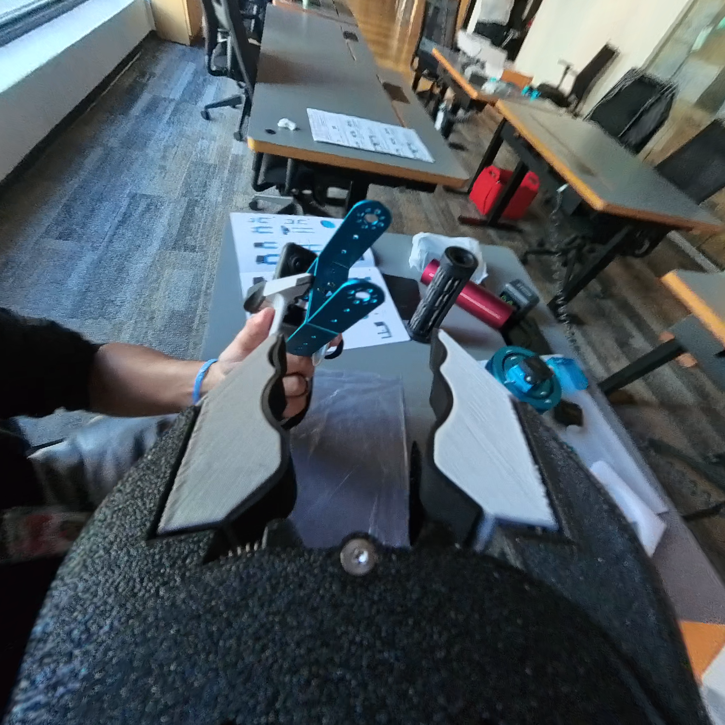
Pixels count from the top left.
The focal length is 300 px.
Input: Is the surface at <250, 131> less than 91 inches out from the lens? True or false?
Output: True.
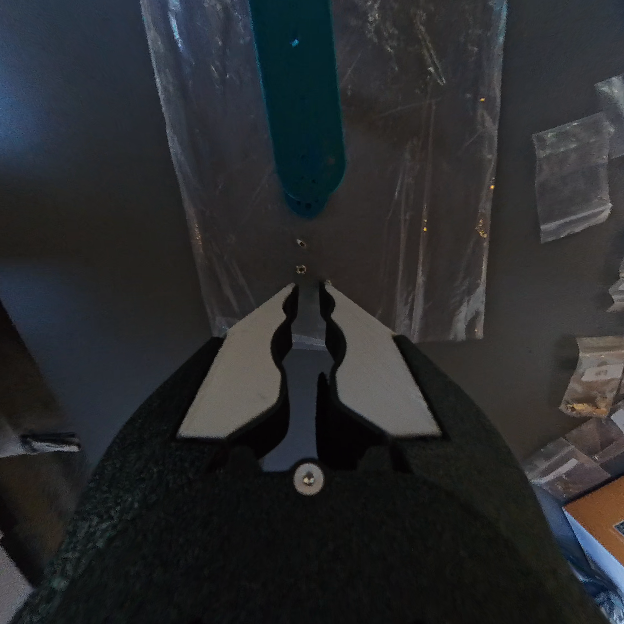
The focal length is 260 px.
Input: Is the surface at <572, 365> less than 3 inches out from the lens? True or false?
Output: False.
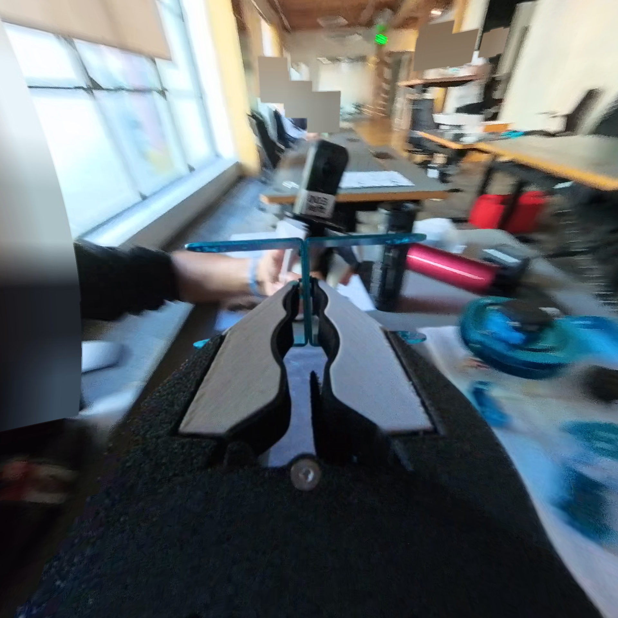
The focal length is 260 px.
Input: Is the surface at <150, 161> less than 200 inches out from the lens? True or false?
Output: True.
